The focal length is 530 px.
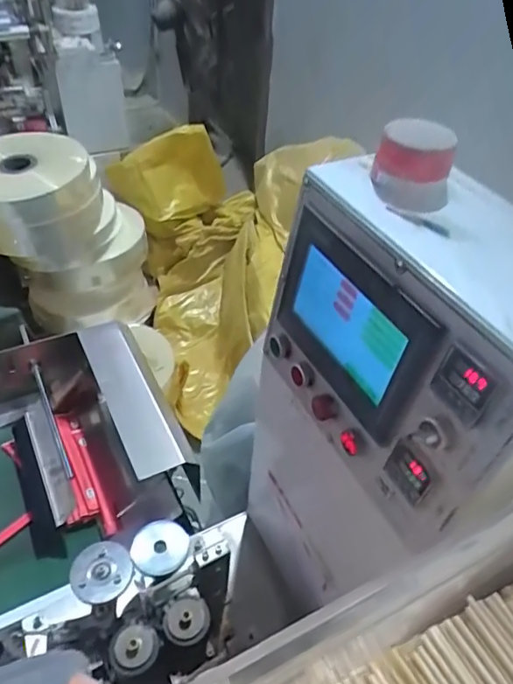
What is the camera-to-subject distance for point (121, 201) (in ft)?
5.58

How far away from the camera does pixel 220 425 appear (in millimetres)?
1055

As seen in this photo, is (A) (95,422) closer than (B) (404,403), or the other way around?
(B) (404,403)

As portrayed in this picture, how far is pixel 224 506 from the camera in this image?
3.404 feet

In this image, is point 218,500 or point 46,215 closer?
point 218,500

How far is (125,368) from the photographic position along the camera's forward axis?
101.5cm

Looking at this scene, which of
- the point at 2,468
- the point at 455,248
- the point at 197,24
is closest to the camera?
the point at 455,248

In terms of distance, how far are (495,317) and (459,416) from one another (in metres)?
0.08

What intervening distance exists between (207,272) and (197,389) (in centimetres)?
47.1

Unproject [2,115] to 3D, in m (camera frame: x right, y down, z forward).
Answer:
(-0.972, -0.869, 2.045)

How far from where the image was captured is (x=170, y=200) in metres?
1.84

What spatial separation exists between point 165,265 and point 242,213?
1.174 ft

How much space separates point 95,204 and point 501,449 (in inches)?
58.03

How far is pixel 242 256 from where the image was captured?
2.05 metres

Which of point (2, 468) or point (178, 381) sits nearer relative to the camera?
point (2, 468)

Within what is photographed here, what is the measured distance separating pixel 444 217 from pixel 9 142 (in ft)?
4.38

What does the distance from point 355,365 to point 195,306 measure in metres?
1.63

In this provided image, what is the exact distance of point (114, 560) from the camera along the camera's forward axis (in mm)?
788

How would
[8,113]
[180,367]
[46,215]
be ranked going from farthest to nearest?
[8,113], [180,367], [46,215]

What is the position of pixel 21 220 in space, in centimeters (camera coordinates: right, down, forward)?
(-66.5, -34.3, 151.3)

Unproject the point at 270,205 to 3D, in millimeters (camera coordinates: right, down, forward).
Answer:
(55, -554, 2177)

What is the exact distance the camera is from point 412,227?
46.1cm

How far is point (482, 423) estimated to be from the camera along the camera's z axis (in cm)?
39.4
